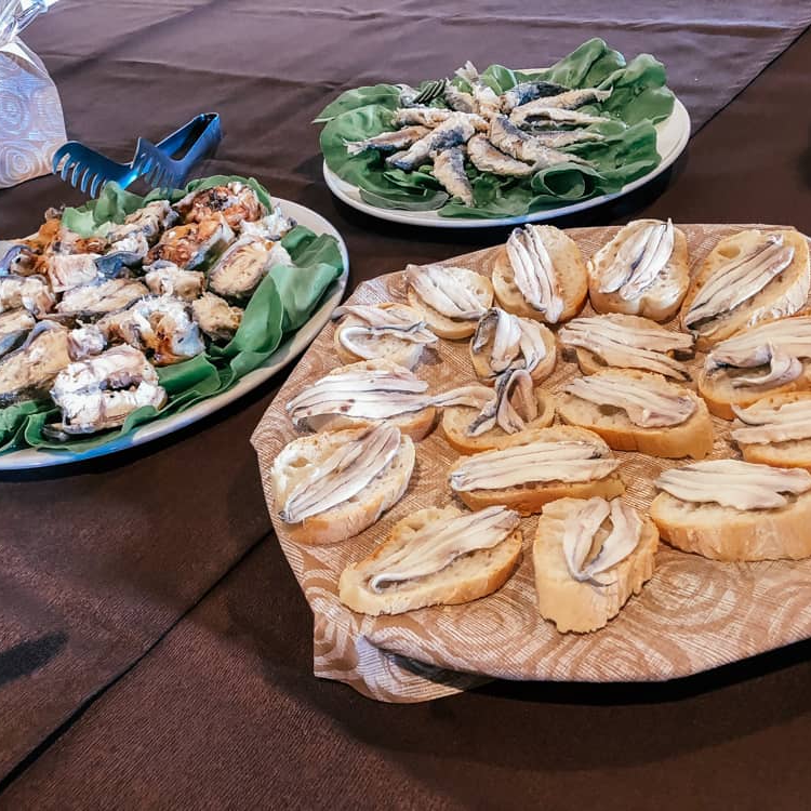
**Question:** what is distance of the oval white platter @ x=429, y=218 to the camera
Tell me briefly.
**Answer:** Somewhere near 89.1 centimeters.

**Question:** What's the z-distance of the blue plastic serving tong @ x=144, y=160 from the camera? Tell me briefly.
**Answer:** It's roughly 95.4 centimeters from the lens.

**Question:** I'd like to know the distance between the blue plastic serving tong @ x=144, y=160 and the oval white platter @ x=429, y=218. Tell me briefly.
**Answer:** It's about 26.1 centimeters.

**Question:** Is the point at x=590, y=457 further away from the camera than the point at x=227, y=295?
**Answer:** no

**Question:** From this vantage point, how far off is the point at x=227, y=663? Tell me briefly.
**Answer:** Approximately 62.8 centimeters.

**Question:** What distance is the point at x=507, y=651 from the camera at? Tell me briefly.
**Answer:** 56.4 centimeters or so.

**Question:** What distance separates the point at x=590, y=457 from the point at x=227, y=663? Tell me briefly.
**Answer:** approx 23.8 centimeters

